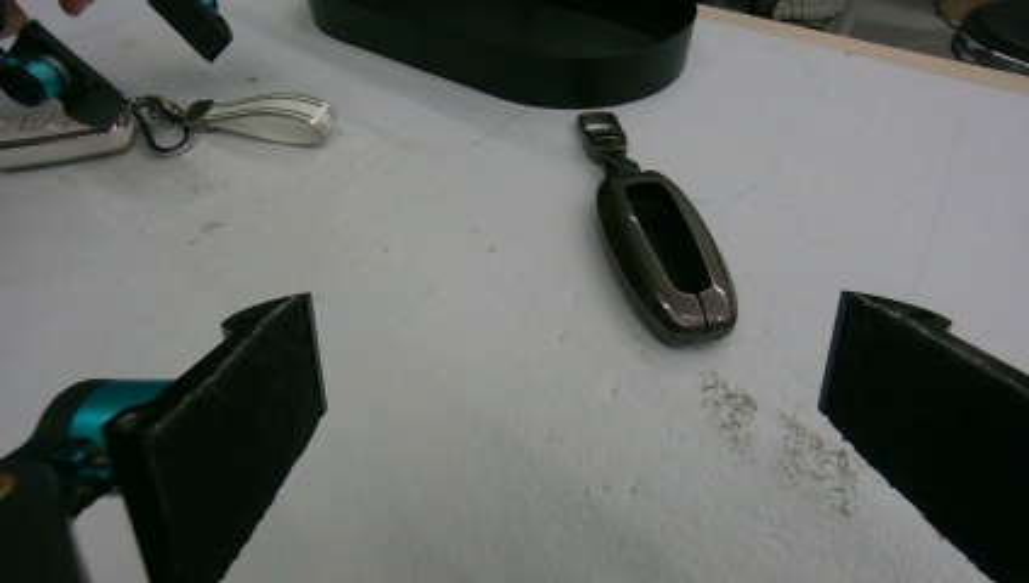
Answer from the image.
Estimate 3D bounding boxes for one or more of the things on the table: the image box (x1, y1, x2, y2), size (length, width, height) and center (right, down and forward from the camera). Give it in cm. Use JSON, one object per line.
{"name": "dark metal key fob case", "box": [578, 112, 738, 345], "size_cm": [15.1, 3.5, 1.8], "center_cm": [4.9, -3.9, 22.5]}

